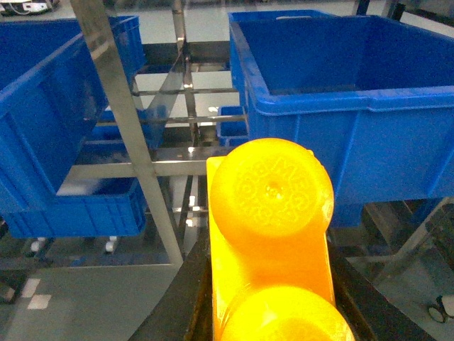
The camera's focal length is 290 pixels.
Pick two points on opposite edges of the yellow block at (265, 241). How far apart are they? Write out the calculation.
Real size ≈ 3.0 cm
Opposite edges: (209, 243), (326, 239)
Apparent size = √((326 - 209)² + (243 - 239)²) = 117 px
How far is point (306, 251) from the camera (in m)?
0.068
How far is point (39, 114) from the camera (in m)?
0.420
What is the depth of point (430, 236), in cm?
83.5
